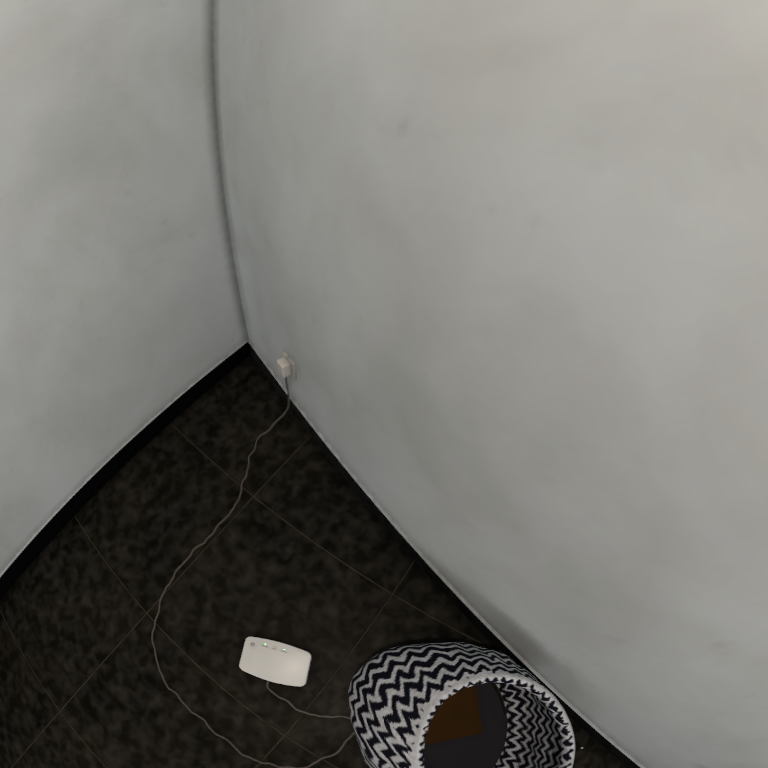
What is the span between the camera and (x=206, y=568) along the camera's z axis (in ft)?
3.47

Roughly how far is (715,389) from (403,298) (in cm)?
48.4

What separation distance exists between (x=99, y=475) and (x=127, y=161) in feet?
3.73

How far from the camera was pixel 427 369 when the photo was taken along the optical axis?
65.6 cm

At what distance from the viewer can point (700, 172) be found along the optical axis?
0.20 meters

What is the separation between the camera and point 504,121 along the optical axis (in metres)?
0.32

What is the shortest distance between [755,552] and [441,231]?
1.959 ft

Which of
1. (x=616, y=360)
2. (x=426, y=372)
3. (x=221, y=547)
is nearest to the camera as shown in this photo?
(x=616, y=360)

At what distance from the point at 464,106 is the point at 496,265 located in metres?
0.20

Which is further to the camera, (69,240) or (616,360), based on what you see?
(69,240)

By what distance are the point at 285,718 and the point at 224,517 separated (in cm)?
72.6

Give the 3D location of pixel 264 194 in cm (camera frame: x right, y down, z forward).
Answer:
(-31.9, -50.5, 87.2)

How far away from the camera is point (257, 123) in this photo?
73.4 centimetres

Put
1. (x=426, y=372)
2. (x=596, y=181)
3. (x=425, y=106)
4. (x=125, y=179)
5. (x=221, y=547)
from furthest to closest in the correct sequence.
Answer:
(x=221, y=547)
(x=125, y=179)
(x=426, y=372)
(x=425, y=106)
(x=596, y=181)

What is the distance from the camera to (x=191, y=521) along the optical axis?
1.16m

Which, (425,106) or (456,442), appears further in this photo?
(456,442)

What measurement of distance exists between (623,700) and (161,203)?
191.2 cm

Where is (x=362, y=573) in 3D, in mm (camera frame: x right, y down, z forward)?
(-71, 625, 1121)

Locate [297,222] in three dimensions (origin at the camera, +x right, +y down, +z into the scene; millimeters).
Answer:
(-201, -375, 796)

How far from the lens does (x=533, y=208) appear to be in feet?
1.17

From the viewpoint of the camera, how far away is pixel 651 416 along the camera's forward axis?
13.48 inches

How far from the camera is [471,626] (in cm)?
101.8
